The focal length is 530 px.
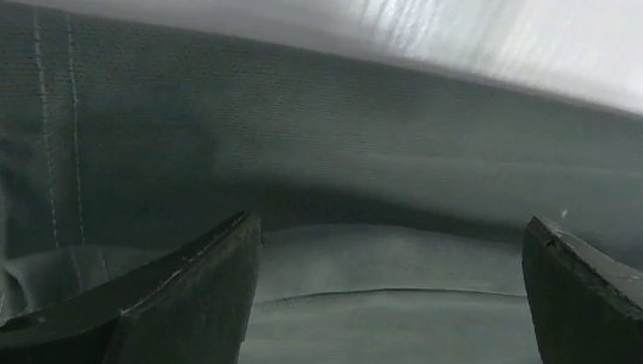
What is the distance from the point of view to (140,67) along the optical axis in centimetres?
15.1

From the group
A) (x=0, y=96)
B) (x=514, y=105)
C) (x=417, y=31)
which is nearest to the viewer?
(x=0, y=96)

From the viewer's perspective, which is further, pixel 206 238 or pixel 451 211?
pixel 451 211

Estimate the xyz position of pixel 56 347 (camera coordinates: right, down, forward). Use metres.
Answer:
(-0.030, 0.019, 0.066)

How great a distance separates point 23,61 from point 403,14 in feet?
0.34

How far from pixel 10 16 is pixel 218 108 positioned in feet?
0.18

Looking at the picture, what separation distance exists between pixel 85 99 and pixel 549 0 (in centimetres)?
14.9

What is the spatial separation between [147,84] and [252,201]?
55mm

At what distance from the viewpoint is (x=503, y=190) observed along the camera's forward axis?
217 mm

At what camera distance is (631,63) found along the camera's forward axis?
194mm

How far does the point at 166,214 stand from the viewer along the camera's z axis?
0.18 metres

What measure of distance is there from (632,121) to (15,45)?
8.77 inches

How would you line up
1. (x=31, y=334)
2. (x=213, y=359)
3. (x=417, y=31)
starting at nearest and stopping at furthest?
(x=31, y=334) → (x=213, y=359) → (x=417, y=31)

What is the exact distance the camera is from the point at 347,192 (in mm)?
199

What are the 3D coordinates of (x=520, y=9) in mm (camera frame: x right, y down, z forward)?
(67, -58, 169)

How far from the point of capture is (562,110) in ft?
0.65

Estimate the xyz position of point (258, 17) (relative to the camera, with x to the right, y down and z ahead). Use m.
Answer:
(-0.018, -0.047, 0.151)

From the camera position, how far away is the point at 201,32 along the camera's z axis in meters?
0.15

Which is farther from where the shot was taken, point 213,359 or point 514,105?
point 514,105

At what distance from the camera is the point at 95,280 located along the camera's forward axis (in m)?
0.18

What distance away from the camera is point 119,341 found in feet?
0.26

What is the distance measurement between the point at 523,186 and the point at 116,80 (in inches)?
6.32
